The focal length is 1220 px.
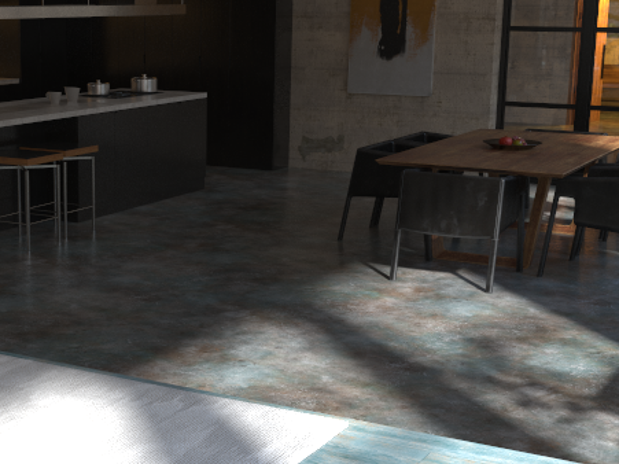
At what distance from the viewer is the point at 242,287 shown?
317 inches

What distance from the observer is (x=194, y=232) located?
9.86 meters

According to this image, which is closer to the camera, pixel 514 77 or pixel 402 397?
pixel 402 397

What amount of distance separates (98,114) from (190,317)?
11.5 ft

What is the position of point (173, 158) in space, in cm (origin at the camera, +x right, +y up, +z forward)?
(-128, 69, 1145)

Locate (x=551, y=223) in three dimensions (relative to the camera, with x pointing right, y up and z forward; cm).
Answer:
(162, 6, 851)

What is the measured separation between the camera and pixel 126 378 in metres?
4.62

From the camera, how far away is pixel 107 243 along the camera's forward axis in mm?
9339

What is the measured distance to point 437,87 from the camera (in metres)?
12.9

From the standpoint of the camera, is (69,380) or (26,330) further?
(26,330)

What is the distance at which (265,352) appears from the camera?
6.61 meters

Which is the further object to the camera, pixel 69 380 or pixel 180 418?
pixel 69 380

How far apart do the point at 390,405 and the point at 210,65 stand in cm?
828

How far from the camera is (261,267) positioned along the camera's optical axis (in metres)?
8.68

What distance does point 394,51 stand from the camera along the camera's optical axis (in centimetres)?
1301

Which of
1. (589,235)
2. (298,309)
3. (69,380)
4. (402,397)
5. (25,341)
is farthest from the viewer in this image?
(589,235)

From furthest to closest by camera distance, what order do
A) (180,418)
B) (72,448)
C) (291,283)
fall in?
1. (291,283)
2. (180,418)
3. (72,448)

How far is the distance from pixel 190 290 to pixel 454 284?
1.78m

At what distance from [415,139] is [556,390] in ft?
15.3

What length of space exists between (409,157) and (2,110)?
3.41 m

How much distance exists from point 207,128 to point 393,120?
2070 millimetres

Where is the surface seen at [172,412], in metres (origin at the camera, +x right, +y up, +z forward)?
(-0.48, -0.63, 4.23)

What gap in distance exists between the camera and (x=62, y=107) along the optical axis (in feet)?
33.4
